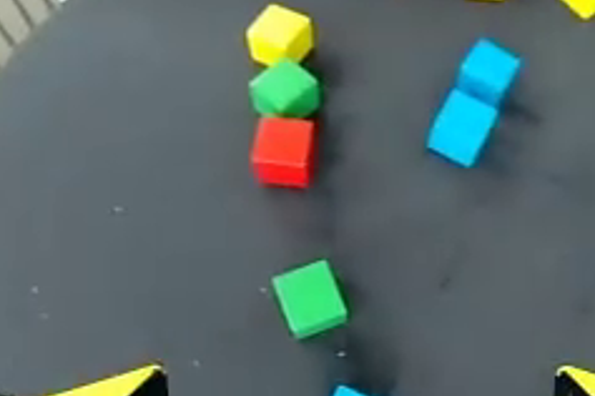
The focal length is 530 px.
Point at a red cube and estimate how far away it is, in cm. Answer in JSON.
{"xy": [282, 144], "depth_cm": 29.9}
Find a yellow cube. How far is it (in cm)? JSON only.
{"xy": [282, 33], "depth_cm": 33.1}
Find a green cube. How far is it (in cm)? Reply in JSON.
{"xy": [310, 297], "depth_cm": 26.4}
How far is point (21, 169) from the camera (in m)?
0.313
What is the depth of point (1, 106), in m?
0.333
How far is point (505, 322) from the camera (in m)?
0.293
